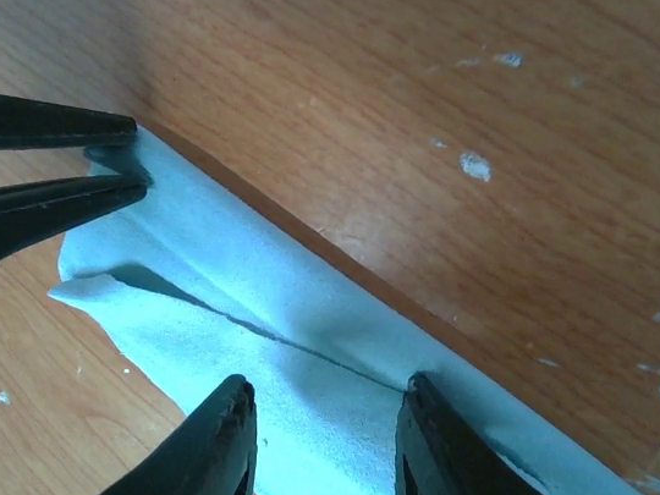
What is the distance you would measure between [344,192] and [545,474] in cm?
6.4

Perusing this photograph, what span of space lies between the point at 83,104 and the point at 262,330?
2.99 inches

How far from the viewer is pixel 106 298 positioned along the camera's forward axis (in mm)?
126

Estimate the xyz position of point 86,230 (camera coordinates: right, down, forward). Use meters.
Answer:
(-0.067, -0.005, 0.129)

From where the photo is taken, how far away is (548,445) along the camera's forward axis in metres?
0.088

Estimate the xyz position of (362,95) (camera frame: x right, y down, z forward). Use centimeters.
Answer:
(0.6, -2.9, 9.0)

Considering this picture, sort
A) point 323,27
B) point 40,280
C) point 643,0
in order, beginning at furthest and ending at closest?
1. point 40,280
2. point 323,27
3. point 643,0

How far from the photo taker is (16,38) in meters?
0.128

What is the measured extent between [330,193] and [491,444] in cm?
5.7

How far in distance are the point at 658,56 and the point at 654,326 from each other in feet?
0.137

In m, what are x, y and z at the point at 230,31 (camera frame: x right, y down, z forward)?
(-0.021, -0.046, 0.099)

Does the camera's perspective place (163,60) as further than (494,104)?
Yes

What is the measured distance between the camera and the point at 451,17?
0.263 ft

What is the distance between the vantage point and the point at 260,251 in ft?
0.345

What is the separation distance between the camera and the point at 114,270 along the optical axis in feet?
0.415

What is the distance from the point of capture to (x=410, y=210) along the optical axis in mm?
91

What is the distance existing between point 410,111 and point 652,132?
1.49 inches

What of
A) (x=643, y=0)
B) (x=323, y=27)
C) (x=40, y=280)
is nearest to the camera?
(x=643, y=0)

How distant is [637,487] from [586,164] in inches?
2.23

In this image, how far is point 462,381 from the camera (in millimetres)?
92

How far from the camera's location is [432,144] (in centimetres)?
8.6

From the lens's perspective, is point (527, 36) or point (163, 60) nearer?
point (527, 36)

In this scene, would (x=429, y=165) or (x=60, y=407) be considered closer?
(x=429, y=165)
